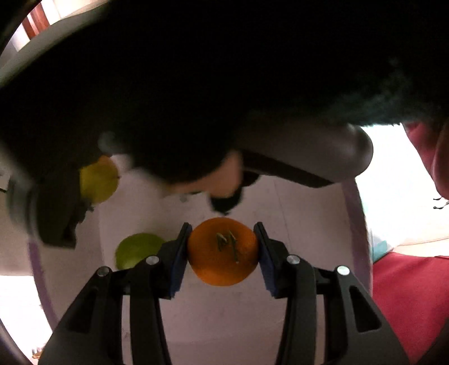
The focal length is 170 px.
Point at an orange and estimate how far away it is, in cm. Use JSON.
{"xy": [222, 251], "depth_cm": 8.7}
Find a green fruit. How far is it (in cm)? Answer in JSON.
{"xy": [135, 250], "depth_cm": 13.6}
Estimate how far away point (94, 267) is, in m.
0.15
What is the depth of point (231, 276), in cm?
8.3
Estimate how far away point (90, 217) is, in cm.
17.3
